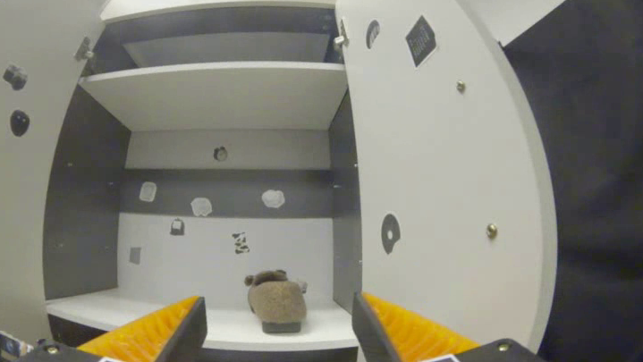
The camera's distance to the point at <105, 158> comes out to 477 millimeters.
The point at <440, 2> appears at a camera distance of 157 millimeters.
In this image, the depth of the point at <183, 329> is roughly 99 millimeters.
The point at <141, 271> appears at a camera distance of 528 millimeters.
Looking through the camera, the point at <208, 48> is about 547 millimeters away.
The Euclidean distance from the point at <208, 48> to the point at <141, 271> measures 603 millimeters.
